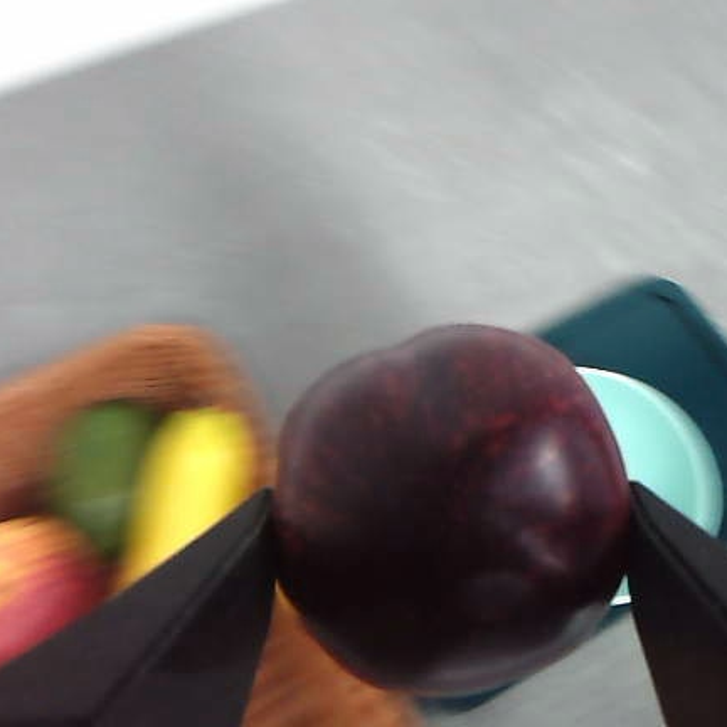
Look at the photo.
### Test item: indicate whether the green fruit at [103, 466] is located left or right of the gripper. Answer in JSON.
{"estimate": "left"}

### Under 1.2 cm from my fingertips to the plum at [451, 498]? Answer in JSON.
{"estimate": false}

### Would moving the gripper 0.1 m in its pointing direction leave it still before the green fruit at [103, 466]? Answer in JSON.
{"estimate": true}

